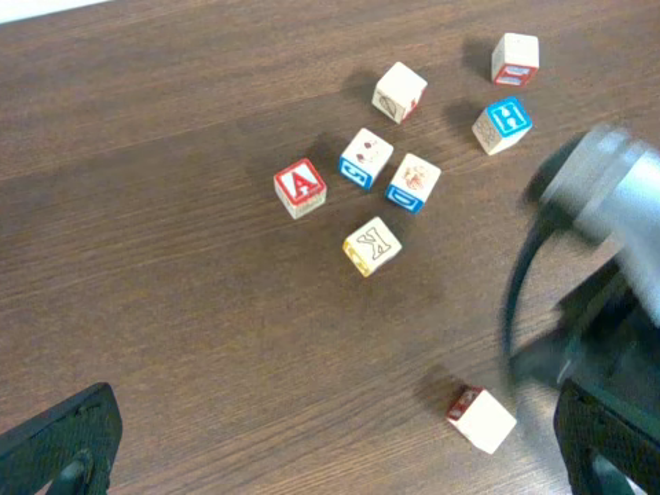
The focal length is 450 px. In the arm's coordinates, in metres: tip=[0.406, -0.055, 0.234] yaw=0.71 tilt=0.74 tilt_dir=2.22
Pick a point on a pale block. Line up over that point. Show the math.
Pale block: pixel (371, 246)
Spot straight below the gripper: (320, 385)
Offset right in the picture ≈ 0.034 m
Offset up in the picture ≈ 0.098 m
Picture right, in the arm's axes = (cos(yaw), sin(yaw)) = (cos(0.71), sin(0.71)) = (0.758, 0.652)
Picture up, in the arm's axes = (-sin(yaw), cos(yaw)) = (-0.652, 0.758)
Move = offset right * picture right + offset up * picture up = 0.034 * (0.758, 0.652) + 0.098 * (-0.652, 0.758) = (-0.038, 0.096) m
New position = tip + move = (0.406, -0.055) + (-0.038, 0.096) = (0.368, 0.041) m
Distance to move = sqrt((-0.038)^2 + 0.096^2) = 0.103 m
Lined up before moving (within 0.02 m)? 0.103 >= 0.02, so no
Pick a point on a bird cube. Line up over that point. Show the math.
Bird cube: pixel (402, 84)
Spot straight below the gripper: (320, 385)
Offset right in the picture ≈ 0.061 m
Offset up in the picture ≈ 0.239 m
Picture right, in the arm's axes = (cos(yaw), sin(yaw)) = (cos(0.71), sin(0.71)) = (0.758, 0.652)
Picture up, in the arm's axes = (-sin(yaw), cos(yaw)) = (-0.652, 0.758)
Move = offset right * picture right + offset up * picture up = 0.061 * (0.758, 0.652) + 0.239 * (-0.652, 0.758) = (-0.110, 0.221) m
New position = tip + move = (0.406, -0.055) + (-0.110, 0.221) = (0.296, 0.166) m
Distance to move = sqrt((-0.110)^2 + 0.221^2) = 0.247 m
Lined up before moving (within 0.02 m)? 0.247 >= 0.02, so no
